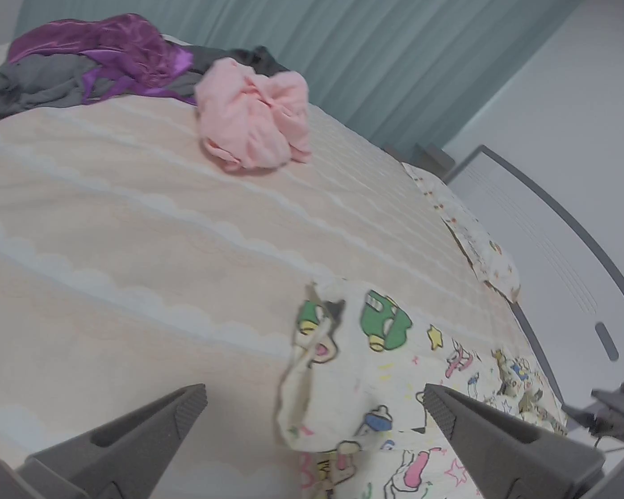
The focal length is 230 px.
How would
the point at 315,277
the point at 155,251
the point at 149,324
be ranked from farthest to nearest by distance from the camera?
the point at 315,277 > the point at 155,251 > the point at 149,324

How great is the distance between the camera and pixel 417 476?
0.094 metres

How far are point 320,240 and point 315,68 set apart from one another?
4.564 ft

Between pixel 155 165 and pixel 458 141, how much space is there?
1.814 m

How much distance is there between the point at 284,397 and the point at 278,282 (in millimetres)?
83

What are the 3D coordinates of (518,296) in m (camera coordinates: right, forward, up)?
(0.879, 0.762, -0.176)

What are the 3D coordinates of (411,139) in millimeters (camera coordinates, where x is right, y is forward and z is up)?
(716, 1552, 817)

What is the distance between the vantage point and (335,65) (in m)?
1.156

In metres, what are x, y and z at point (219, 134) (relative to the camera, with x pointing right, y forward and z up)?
(-0.090, 0.211, 0.115)

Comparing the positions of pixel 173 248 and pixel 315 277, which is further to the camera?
pixel 315 277

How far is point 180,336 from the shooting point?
0.349 ft

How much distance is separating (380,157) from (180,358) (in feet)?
3.563

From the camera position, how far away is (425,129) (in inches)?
58.45

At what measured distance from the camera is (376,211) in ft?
1.346

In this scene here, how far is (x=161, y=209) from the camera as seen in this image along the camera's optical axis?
15.3 cm

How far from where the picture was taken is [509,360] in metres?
0.290

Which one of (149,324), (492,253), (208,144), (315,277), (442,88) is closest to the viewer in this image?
(149,324)

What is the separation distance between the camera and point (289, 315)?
0.157m

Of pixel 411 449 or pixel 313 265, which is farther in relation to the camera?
pixel 313 265

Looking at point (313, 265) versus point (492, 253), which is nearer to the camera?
point (313, 265)

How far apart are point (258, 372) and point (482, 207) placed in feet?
4.474

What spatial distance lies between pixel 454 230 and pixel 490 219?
0.486 metres

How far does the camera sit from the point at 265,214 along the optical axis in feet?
0.719
